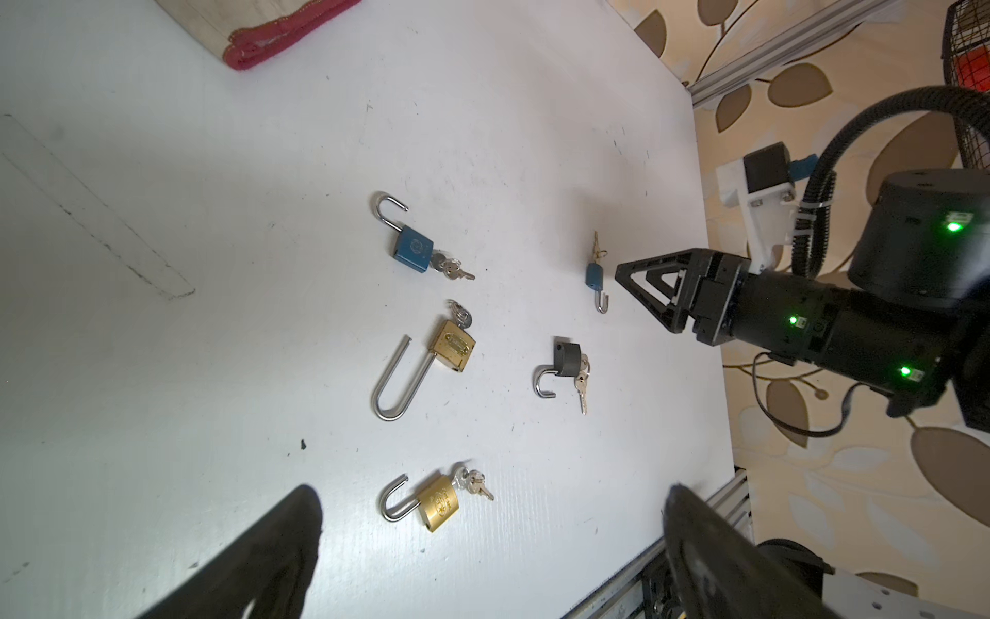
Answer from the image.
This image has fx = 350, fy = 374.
With respect to the fingers, the black padlock at 565,351 is located on the right.
Taken left-right from the claw, the small blue padlock at 414,248 is located 5 cm left.
The forward offset of the small blue padlock at 414,248 from the gripper's fingertips along the approach axis is 18 cm.
